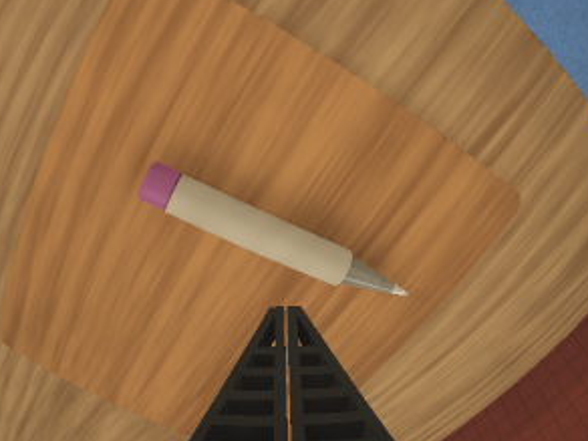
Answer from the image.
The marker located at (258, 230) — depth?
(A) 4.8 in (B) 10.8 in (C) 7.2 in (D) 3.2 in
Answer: C
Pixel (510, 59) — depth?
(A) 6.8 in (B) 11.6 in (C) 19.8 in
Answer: A
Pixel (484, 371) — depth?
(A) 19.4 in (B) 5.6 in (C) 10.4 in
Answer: C
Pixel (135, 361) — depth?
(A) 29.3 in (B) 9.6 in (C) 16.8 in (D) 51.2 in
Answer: B
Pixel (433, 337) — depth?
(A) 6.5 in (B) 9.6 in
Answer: B
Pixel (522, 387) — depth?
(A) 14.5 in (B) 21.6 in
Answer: B
